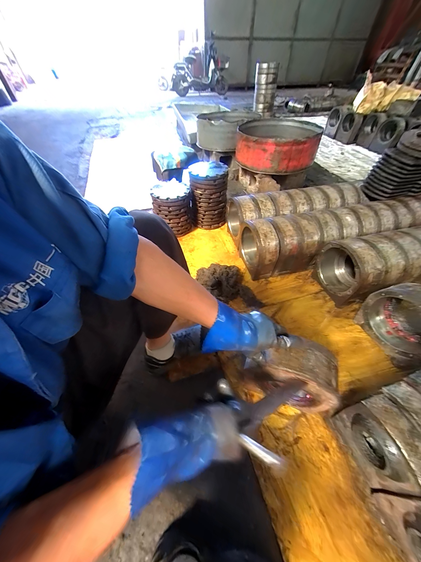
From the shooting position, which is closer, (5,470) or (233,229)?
(5,470)

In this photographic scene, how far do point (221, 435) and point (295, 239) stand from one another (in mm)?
765

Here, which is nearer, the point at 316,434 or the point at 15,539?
the point at 15,539

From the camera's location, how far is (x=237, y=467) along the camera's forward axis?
0.533 m

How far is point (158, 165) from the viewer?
4.099ft

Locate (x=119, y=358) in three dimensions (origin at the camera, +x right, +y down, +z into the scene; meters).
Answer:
(-0.173, 0.147, 0.382)

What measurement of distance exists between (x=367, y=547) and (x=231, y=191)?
1.690m

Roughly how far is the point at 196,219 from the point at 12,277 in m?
1.103

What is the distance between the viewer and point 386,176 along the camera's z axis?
2.994ft

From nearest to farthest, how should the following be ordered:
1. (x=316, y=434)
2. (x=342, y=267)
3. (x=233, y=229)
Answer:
(x=316, y=434), (x=342, y=267), (x=233, y=229)

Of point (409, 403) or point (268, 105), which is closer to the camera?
point (409, 403)

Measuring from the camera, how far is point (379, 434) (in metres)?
0.427

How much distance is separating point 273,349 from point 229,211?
2.706 ft

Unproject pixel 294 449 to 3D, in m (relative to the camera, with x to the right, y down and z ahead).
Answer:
(0.225, 0.453, 0.540)

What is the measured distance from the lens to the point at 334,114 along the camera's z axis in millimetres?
2070

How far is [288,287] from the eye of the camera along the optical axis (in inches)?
36.77

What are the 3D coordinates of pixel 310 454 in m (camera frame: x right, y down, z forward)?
(0.264, 0.459, 0.532)

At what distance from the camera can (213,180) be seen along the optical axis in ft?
3.385

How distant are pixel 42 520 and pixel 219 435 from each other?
0.189m

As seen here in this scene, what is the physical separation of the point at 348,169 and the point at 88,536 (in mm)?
2366

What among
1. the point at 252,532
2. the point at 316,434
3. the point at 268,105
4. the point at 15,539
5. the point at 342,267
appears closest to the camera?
the point at 15,539

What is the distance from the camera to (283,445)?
54.7 centimetres

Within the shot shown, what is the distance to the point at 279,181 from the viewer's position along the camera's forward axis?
1.363 metres
